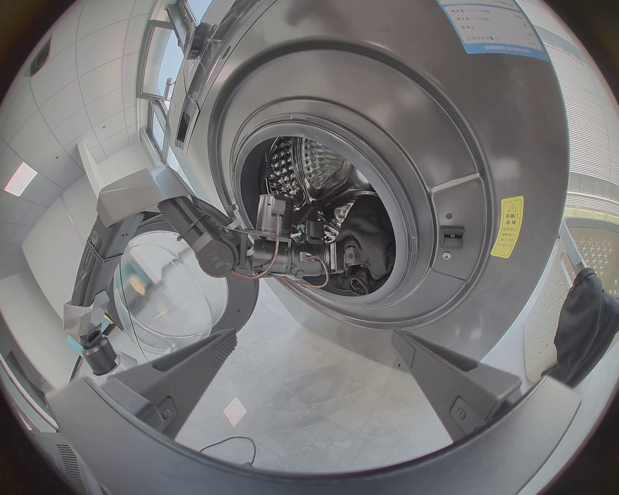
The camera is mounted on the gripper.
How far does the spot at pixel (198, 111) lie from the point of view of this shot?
around 19.0 cm
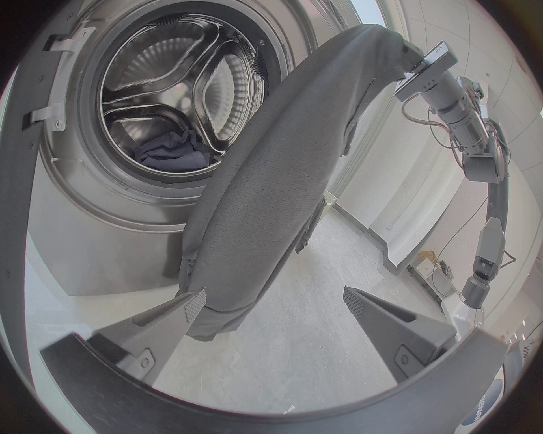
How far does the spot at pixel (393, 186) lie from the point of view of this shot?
around 172.4 cm
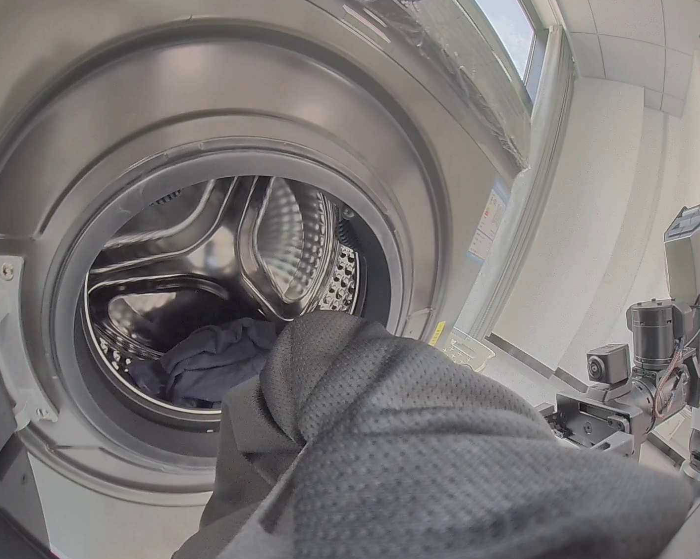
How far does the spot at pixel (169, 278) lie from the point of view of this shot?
around 37.8 cm
